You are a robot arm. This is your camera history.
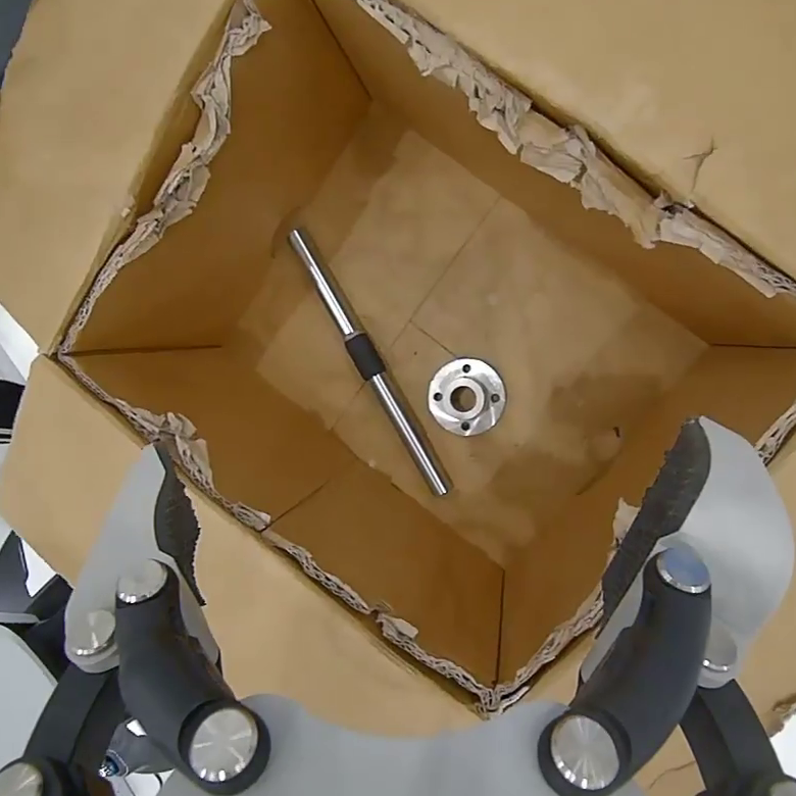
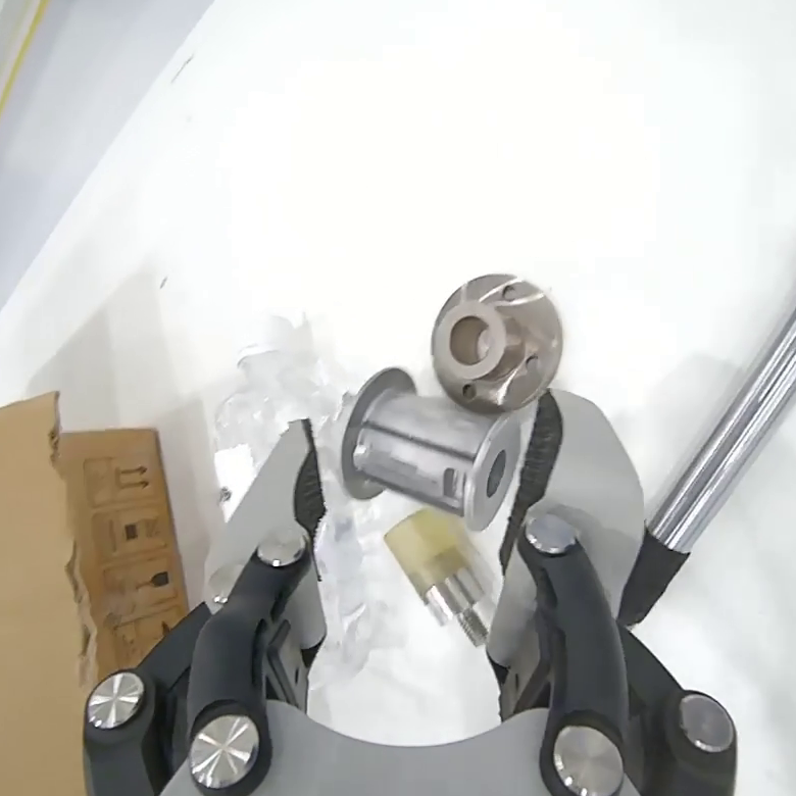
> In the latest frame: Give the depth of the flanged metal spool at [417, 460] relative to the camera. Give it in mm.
171
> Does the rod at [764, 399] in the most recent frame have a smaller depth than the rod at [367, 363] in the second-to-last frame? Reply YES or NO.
YES
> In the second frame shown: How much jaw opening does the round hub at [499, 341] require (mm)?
50
